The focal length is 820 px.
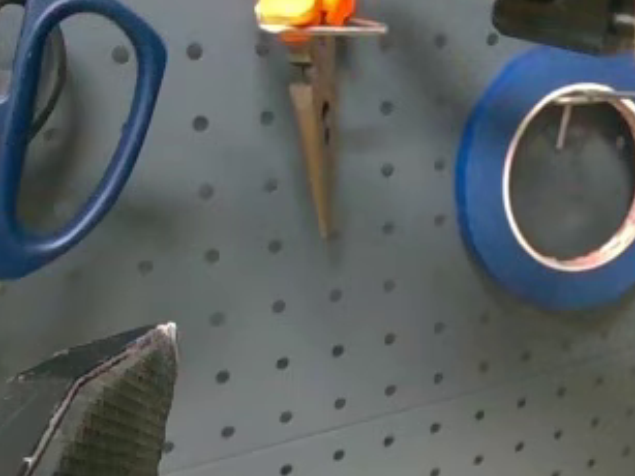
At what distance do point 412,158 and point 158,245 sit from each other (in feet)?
0.35

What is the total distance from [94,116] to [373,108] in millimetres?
103

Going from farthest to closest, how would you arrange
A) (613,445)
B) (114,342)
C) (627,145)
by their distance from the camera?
1. (613,445)
2. (627,145)
3. (114,342)

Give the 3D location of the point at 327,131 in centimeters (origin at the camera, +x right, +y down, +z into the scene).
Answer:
(0.4, -3.8, 29.6)

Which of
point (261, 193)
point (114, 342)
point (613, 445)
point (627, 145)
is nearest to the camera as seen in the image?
point (114, 342)

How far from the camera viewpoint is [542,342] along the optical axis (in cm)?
38.9

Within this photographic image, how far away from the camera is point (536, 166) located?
35.2cm

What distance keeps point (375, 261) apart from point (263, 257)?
49 millimetres

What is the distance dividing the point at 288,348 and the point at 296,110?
96 mm

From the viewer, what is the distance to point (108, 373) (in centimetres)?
8.5

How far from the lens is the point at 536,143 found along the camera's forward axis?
34.9 cm

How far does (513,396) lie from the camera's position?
1.283 feet

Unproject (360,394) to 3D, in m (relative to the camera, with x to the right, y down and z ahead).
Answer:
(0.019, 0.069, 0.354)

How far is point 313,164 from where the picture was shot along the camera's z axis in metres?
0.29

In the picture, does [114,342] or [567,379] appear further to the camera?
[567,379]

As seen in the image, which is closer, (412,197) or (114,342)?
(114,342)

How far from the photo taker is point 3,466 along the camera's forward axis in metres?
0.07

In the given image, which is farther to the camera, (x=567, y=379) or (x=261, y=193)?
(x=567, y=379)

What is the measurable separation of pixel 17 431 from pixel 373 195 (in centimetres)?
26.0

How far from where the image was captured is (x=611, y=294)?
382mm

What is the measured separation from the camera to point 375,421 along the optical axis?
36.2cm

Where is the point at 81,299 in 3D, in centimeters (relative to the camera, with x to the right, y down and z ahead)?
(-8.2, 2.2, 29.1)

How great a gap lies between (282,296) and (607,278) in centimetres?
15.9
